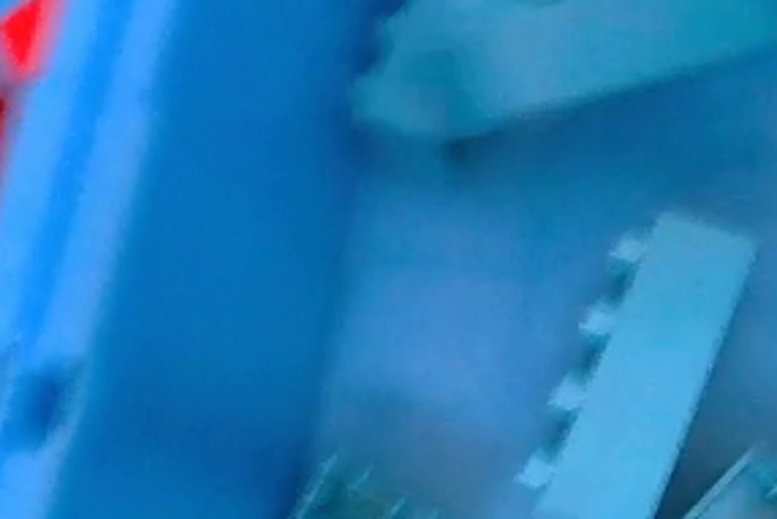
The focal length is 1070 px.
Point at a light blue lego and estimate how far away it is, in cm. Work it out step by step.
Pixel: (623, 411)
Endpoints: (590, 360), (695, 403)
Apparent size = √((695 − 590)² + (403 − 360)²) = 113 px
Real size ≈ 2.0 cm
Distance from the camera = focal length × real size ÷ apparent size = 1070 × 2.0 ÷ 113 = 18.9 cm
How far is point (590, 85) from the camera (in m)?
0.22
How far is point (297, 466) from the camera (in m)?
0.24
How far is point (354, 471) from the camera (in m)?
0.23
